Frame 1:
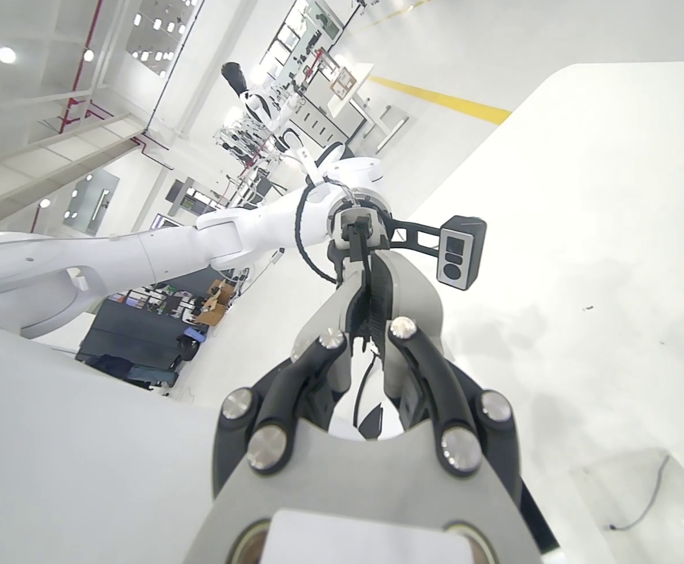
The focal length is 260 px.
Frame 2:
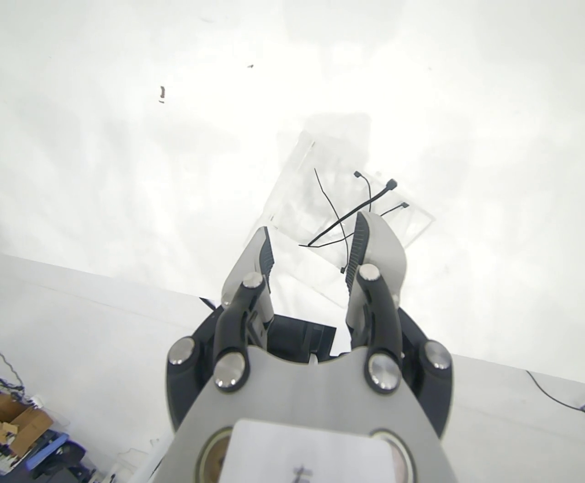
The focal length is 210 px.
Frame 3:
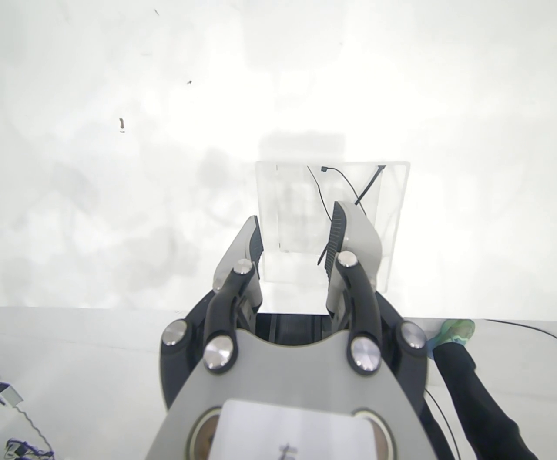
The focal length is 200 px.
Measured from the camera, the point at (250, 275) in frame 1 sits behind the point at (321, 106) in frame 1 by 1.35 m.
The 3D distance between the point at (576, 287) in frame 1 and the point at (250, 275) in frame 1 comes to 4.58 m.
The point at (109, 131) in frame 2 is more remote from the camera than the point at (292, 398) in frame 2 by 0.13 m.
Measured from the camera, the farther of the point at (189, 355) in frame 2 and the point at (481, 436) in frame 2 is the point at (481, 436) in frame 2.
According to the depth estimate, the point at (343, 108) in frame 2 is 0.14 m from the camera.
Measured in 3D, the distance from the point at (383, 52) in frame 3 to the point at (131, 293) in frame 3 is 0.36 m.
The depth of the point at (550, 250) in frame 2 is 0.16 m.
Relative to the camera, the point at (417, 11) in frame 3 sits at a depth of 0.12 m.
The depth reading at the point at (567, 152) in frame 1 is 0.43 m.
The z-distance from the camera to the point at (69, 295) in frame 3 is 0.26 m.
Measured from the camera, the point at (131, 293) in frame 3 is 0.25 m away.
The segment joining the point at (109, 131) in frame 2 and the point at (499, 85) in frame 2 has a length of 0.30 m.
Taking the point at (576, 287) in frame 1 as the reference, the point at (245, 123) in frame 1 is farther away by 5.20 m.
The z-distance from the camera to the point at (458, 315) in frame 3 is 0.19 m.
